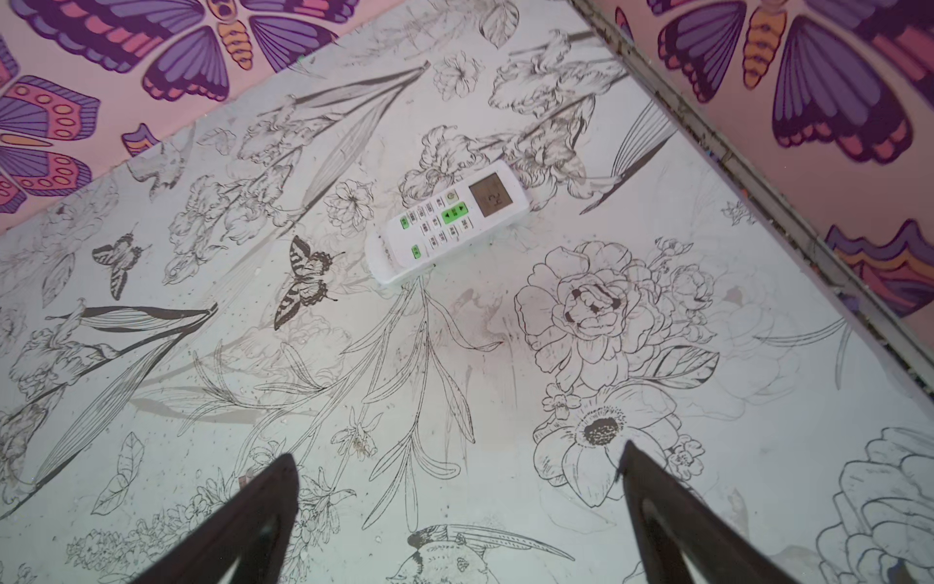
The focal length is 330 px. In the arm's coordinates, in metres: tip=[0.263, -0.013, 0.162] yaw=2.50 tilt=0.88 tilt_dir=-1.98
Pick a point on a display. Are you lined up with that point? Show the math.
Display: pixel (491, 195)
Going straight down, the gripper lands at: (513, 443)
Gap right in the image: about -0.004 m
Gap up in the image: about 0.184 m
Image right, in the arm's axes = (cos(yaw), sin(yaw)) = (cos(2.50), sin(2.50)) = (-0.801, 0.598)
Image up, in the arm's axes = (-sin(yaw), cos(yaw)) = (-0.598, -0.801)
Move = gap right * image right + gap up * image up = -0.004 * (-0.801, 0.598) + 0.184 * (-0.598, -0.801) = (-0.107, -0.150) m
New position = tip + move = (0.263, -0.013) + (-0.107, -0.150) = (0.156, -0.163) m
Length of the move = sqrt((-0.107)^2 + (-0.150)^2) = 0.184 m
Lined up (within 0.02 m)? 0.184 >= 0.02, so no
